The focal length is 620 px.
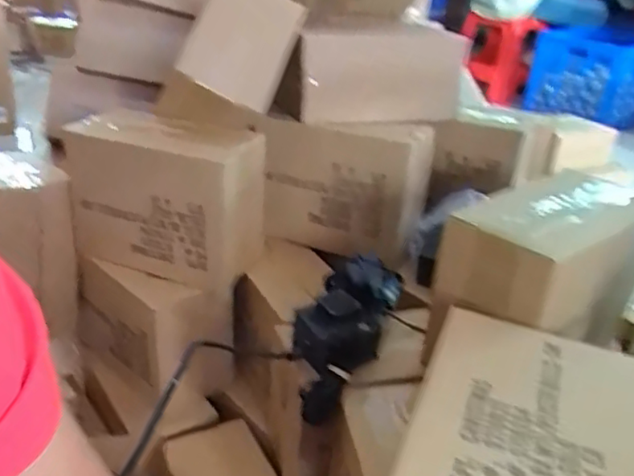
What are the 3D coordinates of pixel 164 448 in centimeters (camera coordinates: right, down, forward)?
(-18.9, 26.0, 75.2)

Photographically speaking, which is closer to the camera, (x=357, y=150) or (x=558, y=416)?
(x=558, y=416)

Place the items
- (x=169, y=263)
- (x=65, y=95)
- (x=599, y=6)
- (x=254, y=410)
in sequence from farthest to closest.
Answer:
(x=599, y=6)
(x=65, y=95)
(x=254, y=410)
(x=169, y=263)

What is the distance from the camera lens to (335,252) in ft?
2.86

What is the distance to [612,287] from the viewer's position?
63.8 centimetres

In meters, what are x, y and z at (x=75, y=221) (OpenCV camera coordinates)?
(-0.325, -0.022, 0.815)

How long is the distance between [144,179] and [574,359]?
0.51m

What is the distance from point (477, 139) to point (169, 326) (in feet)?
1.66

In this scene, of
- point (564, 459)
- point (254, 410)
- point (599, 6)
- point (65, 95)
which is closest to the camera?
point (564, 459)

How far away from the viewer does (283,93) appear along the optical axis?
0.87 metres

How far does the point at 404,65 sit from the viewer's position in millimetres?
980

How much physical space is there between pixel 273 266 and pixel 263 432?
22.4 cm

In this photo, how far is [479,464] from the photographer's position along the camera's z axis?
408 millimetres

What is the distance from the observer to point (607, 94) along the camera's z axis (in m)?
2.61

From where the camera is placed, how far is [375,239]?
836 mm

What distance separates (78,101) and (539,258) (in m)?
0.80

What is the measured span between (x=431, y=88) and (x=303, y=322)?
0.53 metres

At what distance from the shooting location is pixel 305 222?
880mm

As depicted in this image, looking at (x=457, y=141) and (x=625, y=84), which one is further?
(x=625, y=84)

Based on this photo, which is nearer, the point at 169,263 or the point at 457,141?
the point at 169,263

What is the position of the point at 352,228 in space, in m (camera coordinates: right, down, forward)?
(0.048, -0.013, 0.851)

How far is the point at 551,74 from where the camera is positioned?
2716mm

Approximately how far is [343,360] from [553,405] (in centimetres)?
21.5
